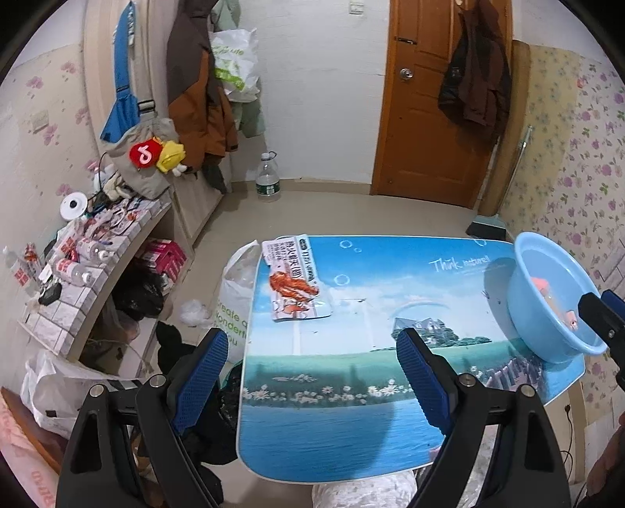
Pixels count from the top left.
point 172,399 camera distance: 2.3 inches
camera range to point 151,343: 30.0 inches
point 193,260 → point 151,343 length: 19.7 inches
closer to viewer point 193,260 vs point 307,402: point 307,402
